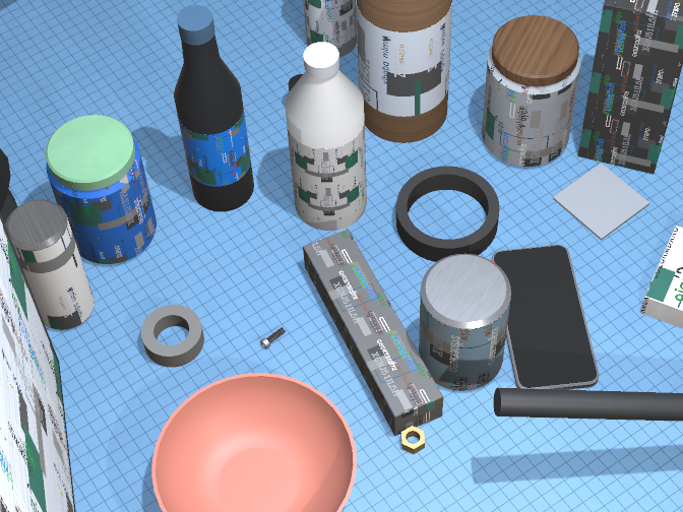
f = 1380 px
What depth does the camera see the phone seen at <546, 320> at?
1.2 m
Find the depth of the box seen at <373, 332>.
1.2 m
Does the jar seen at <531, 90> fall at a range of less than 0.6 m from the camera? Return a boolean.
false
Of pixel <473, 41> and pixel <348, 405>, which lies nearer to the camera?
pixel <348, 405>
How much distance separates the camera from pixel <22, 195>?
1.3 m
